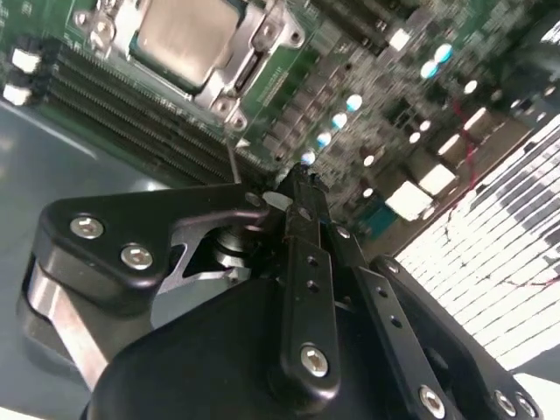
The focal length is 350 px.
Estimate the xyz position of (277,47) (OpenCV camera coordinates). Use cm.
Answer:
(0.0, -8.4, 18.1)

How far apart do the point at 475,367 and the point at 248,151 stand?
0.16 meters

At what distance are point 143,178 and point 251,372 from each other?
0.18 metres

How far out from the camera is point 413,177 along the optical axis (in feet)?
0.64

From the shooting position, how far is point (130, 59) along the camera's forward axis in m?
0.18

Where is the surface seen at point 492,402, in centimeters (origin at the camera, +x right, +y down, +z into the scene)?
(4.7, 4.2, 7.5)

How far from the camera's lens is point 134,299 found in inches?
2.62

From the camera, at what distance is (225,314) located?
0.07 meters

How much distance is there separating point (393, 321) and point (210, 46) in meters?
0.15

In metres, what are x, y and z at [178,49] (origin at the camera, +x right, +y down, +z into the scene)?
(-0.051, -0.081, 0.175)

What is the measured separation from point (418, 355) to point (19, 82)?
0.714 ft

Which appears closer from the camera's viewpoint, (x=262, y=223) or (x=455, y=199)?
(x=262, y=223)

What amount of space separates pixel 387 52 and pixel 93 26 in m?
0.15

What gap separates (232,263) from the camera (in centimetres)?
10.8

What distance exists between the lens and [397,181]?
0.20m

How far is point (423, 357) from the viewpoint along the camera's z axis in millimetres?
74

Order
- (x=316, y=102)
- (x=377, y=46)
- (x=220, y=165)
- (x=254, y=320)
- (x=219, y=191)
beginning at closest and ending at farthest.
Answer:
(x=254, y=320), (x=219, y=191), (x=377, y=46), (x=316, y=102), (x=220, y=165)

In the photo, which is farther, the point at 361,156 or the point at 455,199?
the point at 361,156

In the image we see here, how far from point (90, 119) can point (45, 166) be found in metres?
0.04

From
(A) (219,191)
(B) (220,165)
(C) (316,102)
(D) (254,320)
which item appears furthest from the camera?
(B) (220,165)

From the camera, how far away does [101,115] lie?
0.661 ft

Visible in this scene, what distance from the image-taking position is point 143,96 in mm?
195

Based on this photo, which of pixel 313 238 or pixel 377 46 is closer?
pixel 313 238
